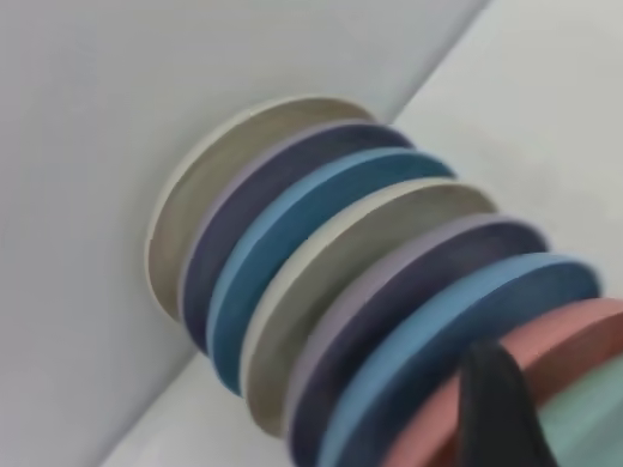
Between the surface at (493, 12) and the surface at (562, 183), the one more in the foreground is the surface at (562, 183).
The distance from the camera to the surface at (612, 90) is fifty-nine centimetres.
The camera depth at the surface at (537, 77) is sixty-two centimetres.
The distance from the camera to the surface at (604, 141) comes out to fifty-seven centimetres.
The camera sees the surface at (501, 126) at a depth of sixty-one centimetres.
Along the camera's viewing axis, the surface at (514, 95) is sixty-two centimetres out.
